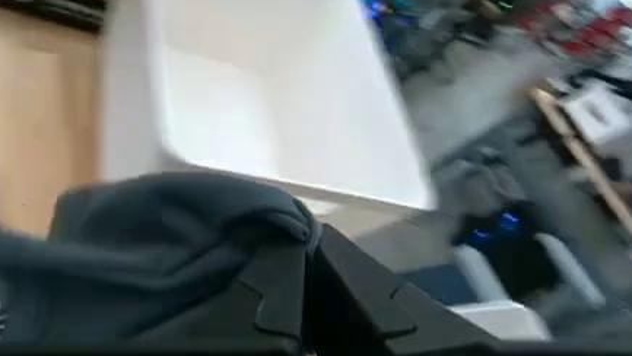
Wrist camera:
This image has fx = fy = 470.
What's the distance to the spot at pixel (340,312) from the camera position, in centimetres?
I'd say 7.3 centimeters.
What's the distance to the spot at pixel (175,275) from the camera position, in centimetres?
I'd say 9.2 centimeters.
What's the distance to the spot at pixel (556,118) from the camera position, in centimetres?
I'd say 284.7 centimeters.
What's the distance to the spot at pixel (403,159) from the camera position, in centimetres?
I'd say 52.2 centimeters.
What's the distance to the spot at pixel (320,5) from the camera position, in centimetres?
I'd say 67.9 centimeters.
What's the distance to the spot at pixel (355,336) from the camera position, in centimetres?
I'd say 6.7 centimeters.
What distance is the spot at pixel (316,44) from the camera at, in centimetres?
Depth: 68.1 centimeters.
